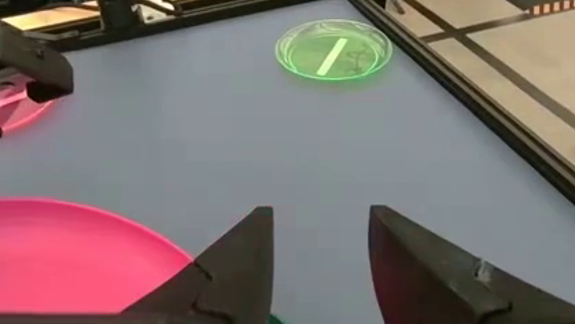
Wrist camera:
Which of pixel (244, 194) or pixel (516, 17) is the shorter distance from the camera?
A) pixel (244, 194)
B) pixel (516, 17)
A)
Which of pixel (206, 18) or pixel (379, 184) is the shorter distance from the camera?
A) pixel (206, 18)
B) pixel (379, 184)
B)
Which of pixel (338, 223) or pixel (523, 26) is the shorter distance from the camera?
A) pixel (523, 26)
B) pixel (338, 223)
B)
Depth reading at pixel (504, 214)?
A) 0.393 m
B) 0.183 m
A)
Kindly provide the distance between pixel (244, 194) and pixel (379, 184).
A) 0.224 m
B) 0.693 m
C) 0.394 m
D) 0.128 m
D)
